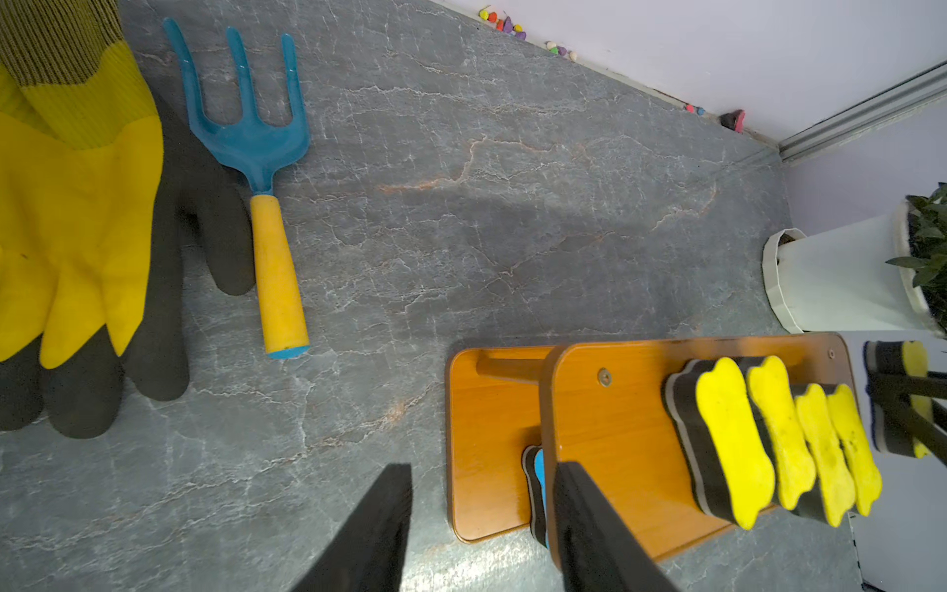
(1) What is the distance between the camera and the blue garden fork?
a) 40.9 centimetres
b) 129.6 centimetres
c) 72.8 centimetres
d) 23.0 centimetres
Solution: d
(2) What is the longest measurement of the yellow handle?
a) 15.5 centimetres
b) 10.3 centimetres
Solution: b
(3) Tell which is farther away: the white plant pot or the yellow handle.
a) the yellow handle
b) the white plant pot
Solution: b
